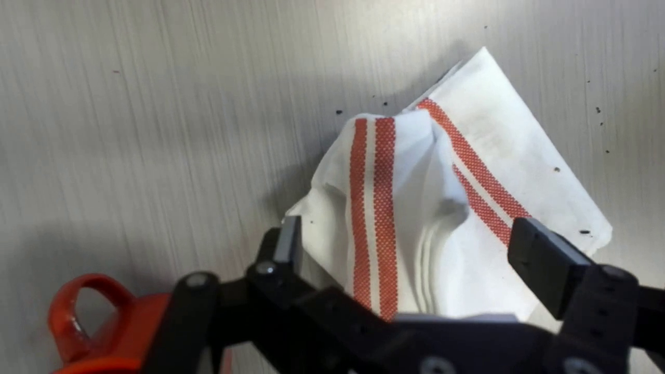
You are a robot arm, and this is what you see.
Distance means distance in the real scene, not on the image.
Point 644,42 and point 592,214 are 127 mm apart.
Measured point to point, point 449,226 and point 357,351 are 109 mm apart.
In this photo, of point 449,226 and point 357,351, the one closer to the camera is point 357,351.
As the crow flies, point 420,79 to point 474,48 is 40 mm.
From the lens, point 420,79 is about 240 mm away.
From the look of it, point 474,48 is 242 mm from the camera.
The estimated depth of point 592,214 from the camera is 234 mm.
